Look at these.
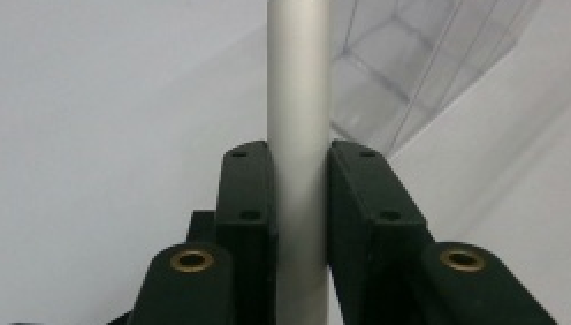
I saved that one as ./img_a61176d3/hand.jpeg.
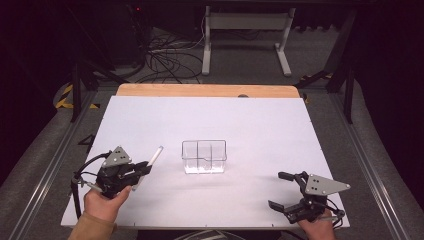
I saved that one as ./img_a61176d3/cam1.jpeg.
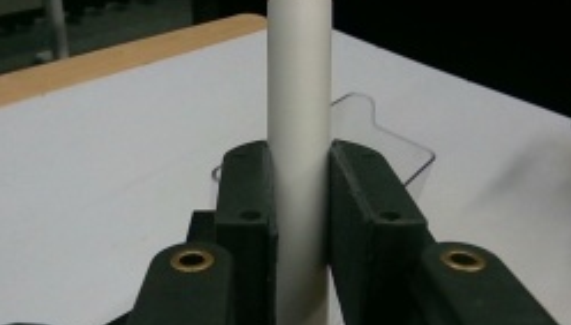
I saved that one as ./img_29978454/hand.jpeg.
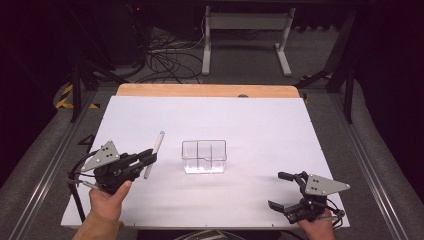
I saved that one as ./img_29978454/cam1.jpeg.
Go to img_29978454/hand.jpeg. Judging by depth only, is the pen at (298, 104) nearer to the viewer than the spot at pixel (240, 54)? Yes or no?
yes
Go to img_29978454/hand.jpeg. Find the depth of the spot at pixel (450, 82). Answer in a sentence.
The camera's distance to the spot at pixel (450, 82) comes out to 62.7 centimetres.
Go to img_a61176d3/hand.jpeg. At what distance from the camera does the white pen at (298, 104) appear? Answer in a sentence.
The camera is separated from the white pen at (298, 104) by 10.8 centimetres.
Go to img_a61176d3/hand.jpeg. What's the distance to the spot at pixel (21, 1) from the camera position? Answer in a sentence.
The spot at pixel (21, 1) is at a depth of 28.8 centimetres.
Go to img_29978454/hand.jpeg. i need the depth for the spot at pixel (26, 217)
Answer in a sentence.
From the lens, the spot at pixel (26, 217) is about 33.1 centimetres away.
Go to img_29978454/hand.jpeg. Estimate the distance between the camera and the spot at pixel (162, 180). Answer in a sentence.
The spot at pixel (162, 180) is at a depth of 38.5 centimetres.
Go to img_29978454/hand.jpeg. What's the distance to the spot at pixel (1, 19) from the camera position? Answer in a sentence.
The spot at pixel (1, 19) lies at roughly 219.2 centimetres from the camera.
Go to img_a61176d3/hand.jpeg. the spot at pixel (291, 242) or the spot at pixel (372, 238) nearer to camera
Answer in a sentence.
Between the spot at pixel (291, 242) and the spot at pixel (372, 238), the lens is nearest to the spot at pixel (372, 238).
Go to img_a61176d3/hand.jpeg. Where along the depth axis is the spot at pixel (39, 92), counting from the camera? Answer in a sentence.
The image puts the spot at pixel (39, 92) at a depth of 24.9 centimetres.
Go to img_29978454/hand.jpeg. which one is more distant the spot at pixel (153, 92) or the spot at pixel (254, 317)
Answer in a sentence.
Of the spot at pixel (153, 92) and the spot at pixel (254, 317), the one sitting further away is the spot at pixel (153, 92).
